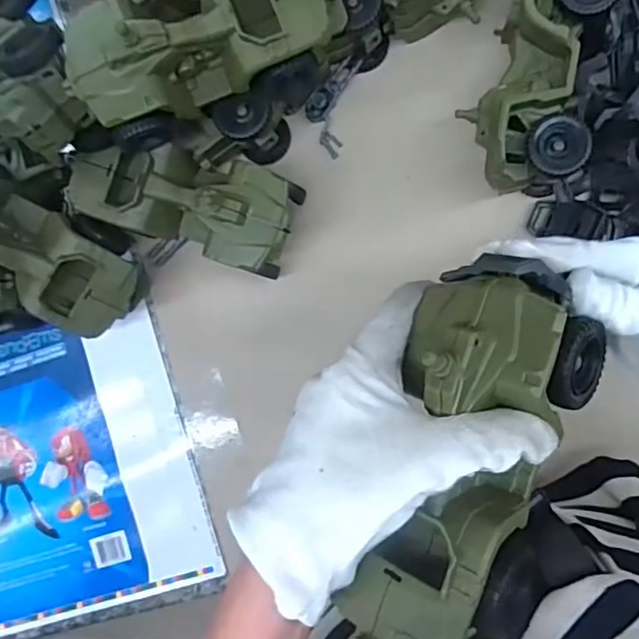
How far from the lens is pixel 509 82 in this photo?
0.463 metres

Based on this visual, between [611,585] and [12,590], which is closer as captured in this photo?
[611,585]

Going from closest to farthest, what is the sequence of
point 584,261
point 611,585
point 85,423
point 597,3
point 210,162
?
1. point 611,585
2. point 584,261
3. point 597,3
4. point 210,162
5. point 85,423

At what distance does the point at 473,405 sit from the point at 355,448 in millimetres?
57

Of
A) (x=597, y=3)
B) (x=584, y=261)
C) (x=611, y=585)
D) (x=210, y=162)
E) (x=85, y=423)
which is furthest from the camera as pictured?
(x=85, y=423)

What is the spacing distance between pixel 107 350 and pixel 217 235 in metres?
0.169

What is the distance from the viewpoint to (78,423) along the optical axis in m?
0.571

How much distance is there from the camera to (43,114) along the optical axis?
439 millimetres

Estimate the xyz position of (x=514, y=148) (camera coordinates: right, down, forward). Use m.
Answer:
(0.142, -0.125, 0.446)

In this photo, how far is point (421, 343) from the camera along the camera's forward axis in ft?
0.993

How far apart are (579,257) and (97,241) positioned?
363mm

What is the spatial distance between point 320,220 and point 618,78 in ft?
0.852

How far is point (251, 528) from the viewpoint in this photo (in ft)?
0.850

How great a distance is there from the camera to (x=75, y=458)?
57.3cm

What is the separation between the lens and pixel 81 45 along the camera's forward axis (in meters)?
0.424

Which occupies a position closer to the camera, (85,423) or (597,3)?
(597,3)

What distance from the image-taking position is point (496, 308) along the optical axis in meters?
0.283

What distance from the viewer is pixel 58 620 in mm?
575

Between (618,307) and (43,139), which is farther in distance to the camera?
(43,139)

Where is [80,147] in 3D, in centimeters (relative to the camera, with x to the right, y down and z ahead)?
(-18.0, -13.0, 48.1)

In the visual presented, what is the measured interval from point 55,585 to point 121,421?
16.5cm

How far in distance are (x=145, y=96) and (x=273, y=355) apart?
0.240 meters

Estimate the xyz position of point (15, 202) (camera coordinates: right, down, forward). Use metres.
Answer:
(-0.236, -0.091, 0.498)
